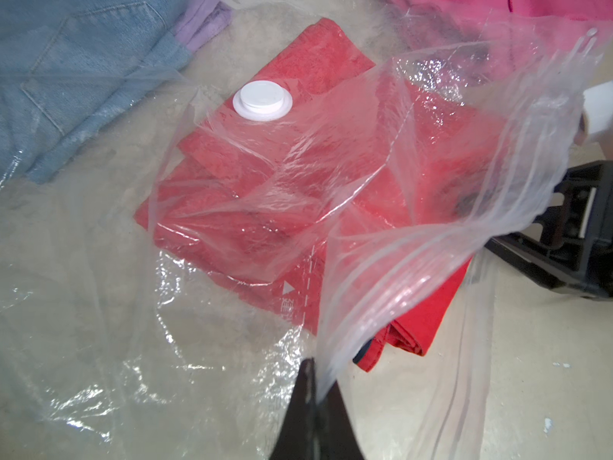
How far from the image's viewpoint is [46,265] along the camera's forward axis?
24.1 cm

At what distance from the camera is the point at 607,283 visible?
0.142 m

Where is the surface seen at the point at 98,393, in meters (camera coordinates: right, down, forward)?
(-0.162, 0.119, 0.213)

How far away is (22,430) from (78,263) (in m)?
0.118

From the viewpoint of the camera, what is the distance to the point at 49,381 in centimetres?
21.5

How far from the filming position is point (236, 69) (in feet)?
0.993

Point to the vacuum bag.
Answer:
(418, 270)

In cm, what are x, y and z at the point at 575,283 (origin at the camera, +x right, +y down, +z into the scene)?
(16.5, 3.0, 14.8)

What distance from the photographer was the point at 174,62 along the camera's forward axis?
0.295 metres

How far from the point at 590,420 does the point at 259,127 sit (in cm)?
37.3

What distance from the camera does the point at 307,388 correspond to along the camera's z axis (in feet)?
0.271

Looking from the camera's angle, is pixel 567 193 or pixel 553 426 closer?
pixel 567 193

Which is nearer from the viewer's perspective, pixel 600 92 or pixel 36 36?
pixel 600 92

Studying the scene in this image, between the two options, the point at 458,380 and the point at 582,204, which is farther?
the point at 458,380

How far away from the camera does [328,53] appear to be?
0.891 ft

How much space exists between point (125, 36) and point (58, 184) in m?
0.151

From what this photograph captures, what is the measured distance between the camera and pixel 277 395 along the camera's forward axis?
215mm

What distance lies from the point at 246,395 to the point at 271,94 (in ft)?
0.780
